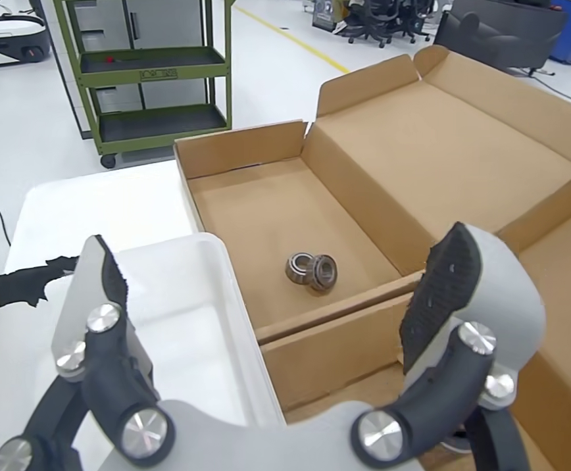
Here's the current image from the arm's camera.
From the camera's point of view, which is nearer: the point at (133, 202) or the point at (272, 104)?
point at (133, 202)
So how far away from us is the adjoining cardboard box @ (327, 360) in this picture, in mm? A rough figure will do.
261
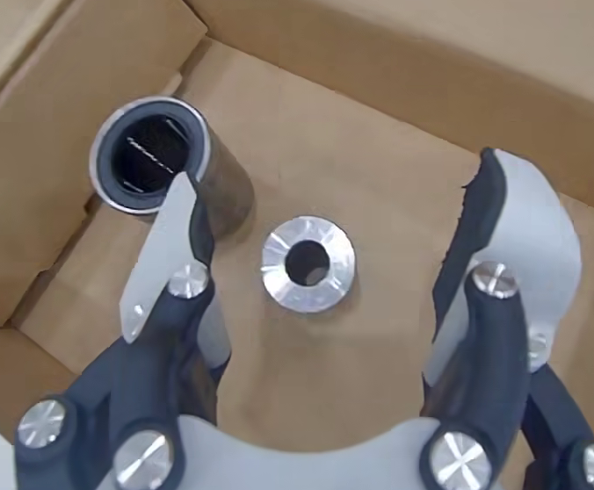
From the camera's point of view, which is nearer: the dark cylindrical sleeve @ (160, 157) or the point at (61, 242)?
dark cylindrical sleeve @ (160, 157)
So how far away from us is the silver bushing @ (308, 263) in this picture, in mm? A rough figure will do.
216
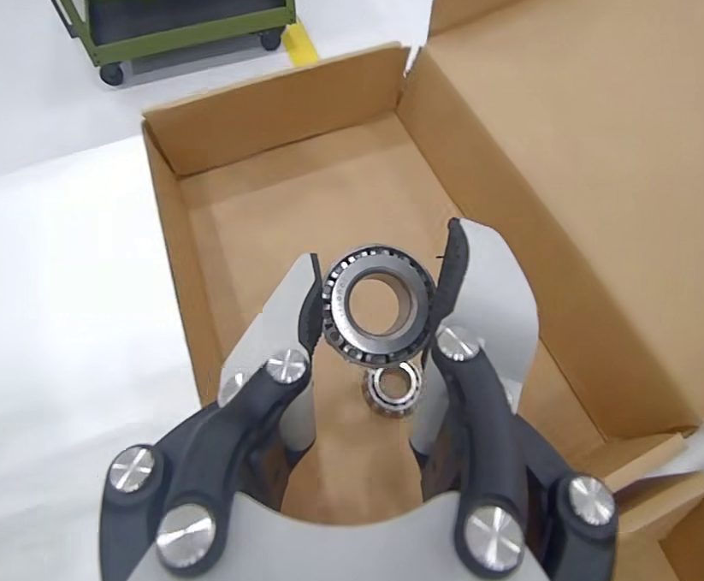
From the camera's point of view, which is nearer: the point at (82, 271) or the point at (104, 430)?
point at (104, 430)
So how far away from us is the smaller bearing @ (372, 389) in this picture, in mm? A rough figure will do.
243
